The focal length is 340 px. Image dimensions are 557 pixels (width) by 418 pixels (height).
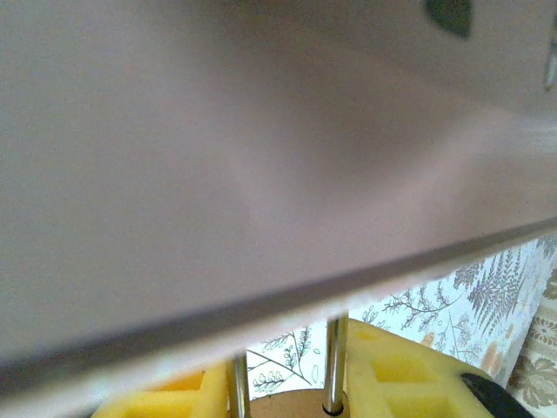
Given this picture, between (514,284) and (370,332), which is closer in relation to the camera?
(370,332)

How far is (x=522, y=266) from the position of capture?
0.366 meters

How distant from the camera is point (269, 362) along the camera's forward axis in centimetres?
14.4

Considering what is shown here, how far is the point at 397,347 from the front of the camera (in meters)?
0.072

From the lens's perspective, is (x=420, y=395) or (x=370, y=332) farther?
(x=370, y=332)

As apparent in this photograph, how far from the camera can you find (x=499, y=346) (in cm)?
38.2

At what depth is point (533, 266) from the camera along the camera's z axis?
0.396 metres

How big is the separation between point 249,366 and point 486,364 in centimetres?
34.3

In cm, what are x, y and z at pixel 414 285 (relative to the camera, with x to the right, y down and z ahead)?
(8.3, 4.7, 20.9)

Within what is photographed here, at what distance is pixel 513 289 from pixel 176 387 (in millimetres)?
407

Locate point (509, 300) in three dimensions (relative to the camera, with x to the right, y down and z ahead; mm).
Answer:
(247, 98, 363)

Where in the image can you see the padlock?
(331,370)

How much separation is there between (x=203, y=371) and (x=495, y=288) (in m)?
0.342

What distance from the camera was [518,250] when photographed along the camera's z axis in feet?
1.112

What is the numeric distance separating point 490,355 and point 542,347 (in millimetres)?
193

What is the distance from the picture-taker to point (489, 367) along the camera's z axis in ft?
1.235

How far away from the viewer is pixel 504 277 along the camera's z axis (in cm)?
33.1

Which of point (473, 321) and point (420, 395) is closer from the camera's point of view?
point (420, 395)
